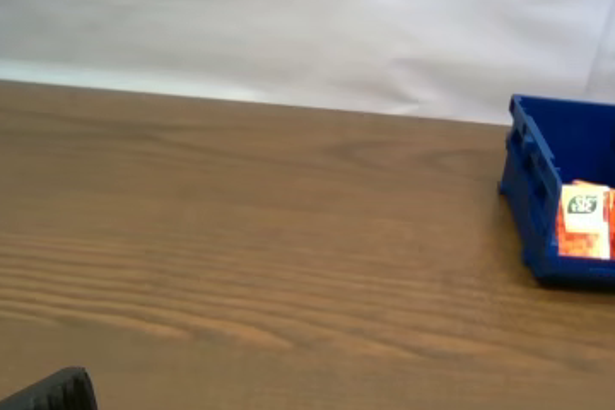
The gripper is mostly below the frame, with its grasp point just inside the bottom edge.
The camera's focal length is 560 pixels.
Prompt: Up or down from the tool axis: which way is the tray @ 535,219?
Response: In the gripper's frame, pointing straight at the tray @ 535,219 requires the gripper to move down.

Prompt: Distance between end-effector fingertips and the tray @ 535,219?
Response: About 31.7 centimetres straight-line.

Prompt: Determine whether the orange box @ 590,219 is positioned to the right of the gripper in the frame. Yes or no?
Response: Yes

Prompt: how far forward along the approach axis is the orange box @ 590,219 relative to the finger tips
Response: Approximately 27.1 centimetres.

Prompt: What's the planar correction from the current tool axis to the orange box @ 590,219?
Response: It's 14.5 centimetres right and 10.4 centimetres down in the gripper's frame.

